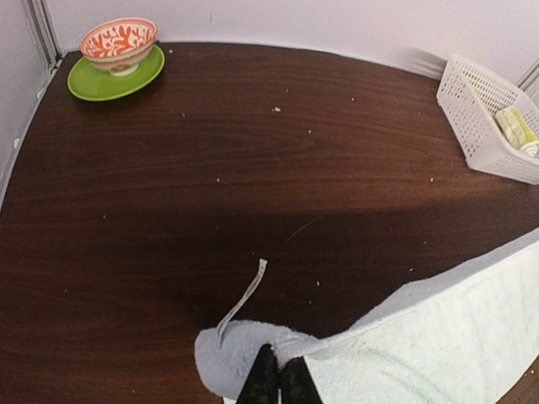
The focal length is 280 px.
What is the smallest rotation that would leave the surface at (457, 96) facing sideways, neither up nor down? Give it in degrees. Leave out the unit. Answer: 19
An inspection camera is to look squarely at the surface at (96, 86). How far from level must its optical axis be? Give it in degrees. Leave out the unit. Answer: 81
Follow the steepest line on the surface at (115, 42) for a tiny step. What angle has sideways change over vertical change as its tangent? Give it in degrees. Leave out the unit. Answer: 35
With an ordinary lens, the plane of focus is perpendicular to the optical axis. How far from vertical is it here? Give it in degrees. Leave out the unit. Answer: 59
